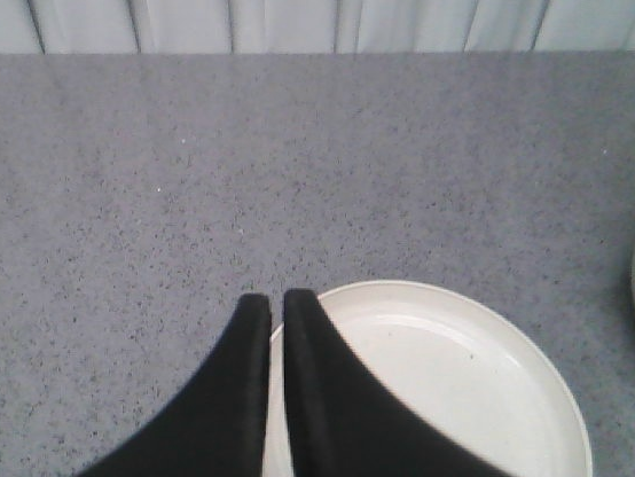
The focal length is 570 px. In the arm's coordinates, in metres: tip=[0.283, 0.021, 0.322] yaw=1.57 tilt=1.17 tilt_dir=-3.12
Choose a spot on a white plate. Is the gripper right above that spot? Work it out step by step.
White plate: at (449, 357)
Going straight down, the gripper lands at: (276, 326)
Gap right in the picture: about 0.113 m
Gap up in the picture: about 0.126 m (measured parallel to the ground, though from here the point appears below the landing spot)
Picture right, in the arm's axes = (cos(yaw), sin(yaw)) = (cos(1.57), sin(1.57)) = (0.001, 1.000)
Picture up, in the arm's axes = (-sin(yaw), cos(yaw)) = (-1.000, 0.001)
Move = gap right * picture right + gap up * picture up = 0.113 * (0.001, 1.000) + 0.126 * (-1.000, 0.001) = (-0.126, 0.113) m
New position = tip + move = (0.283, 0.021) + (-0.126, 0.113) = (0.157, 0.134) m
Length of the move = sqrt((-0.126)^2 + 0.113^2) = 0.169 m
Lined up (within 0.02 m)? 0.169 >= 0.02, so no
